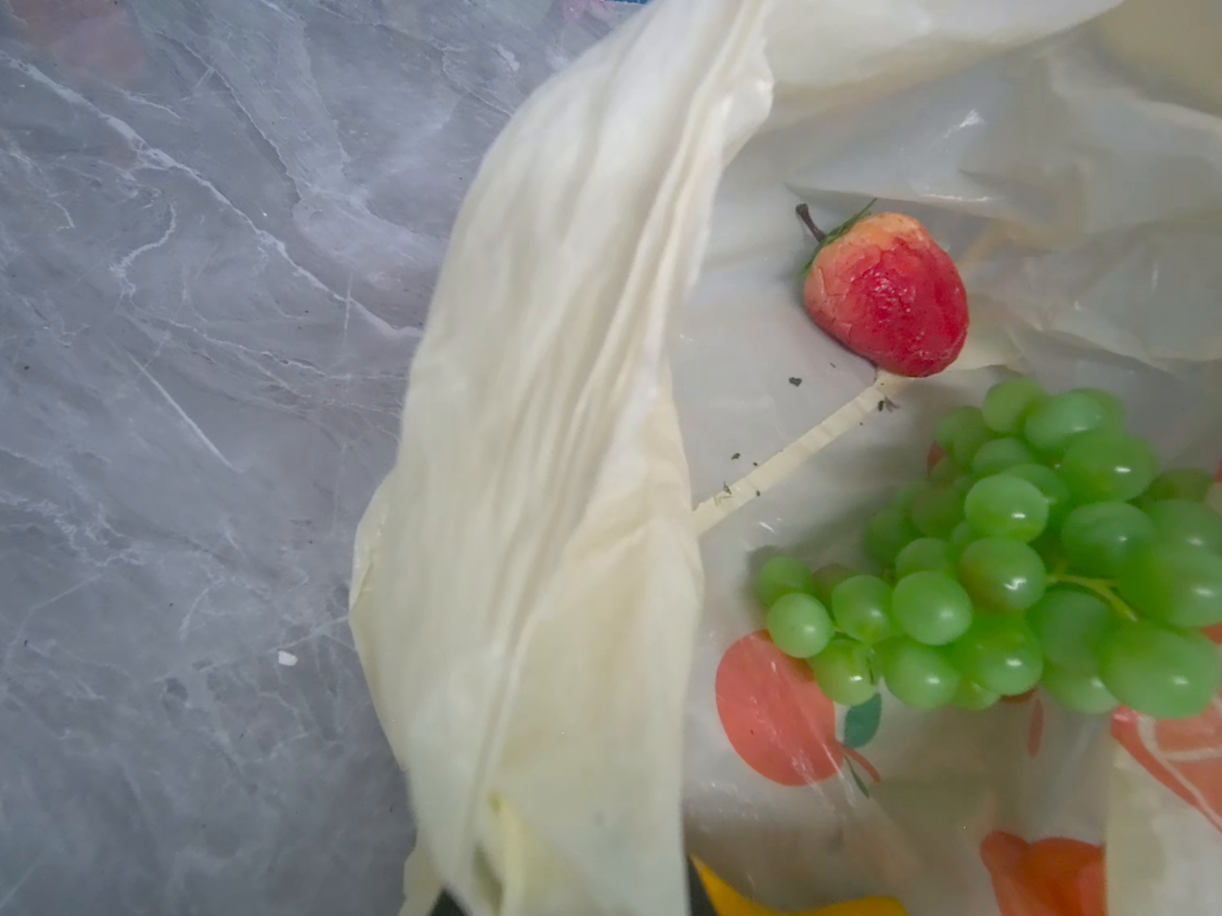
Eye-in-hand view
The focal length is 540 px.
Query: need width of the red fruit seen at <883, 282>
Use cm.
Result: 6.8 centimeters
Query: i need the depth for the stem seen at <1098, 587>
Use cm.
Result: 13.8 centimeters
